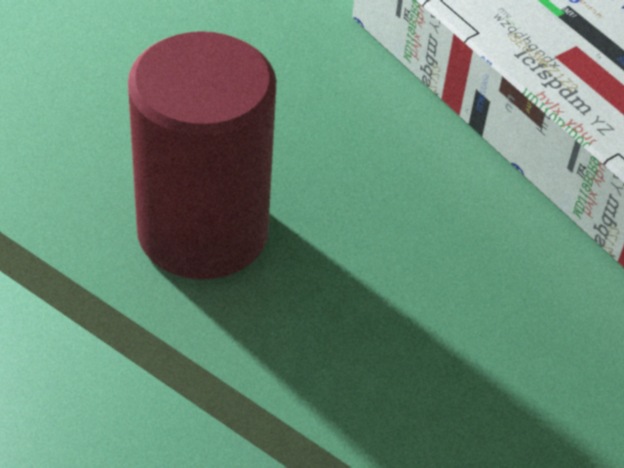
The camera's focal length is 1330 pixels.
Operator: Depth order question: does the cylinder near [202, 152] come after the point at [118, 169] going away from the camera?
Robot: no
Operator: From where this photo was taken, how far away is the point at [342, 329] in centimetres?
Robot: 25.6
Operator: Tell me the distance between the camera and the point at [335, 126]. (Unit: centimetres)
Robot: 29.2
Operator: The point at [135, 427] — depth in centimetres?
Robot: 41.6
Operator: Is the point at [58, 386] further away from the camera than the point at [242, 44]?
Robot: yes
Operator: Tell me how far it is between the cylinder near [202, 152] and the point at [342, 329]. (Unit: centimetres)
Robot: 4.7
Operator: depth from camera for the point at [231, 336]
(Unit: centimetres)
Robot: 25.4
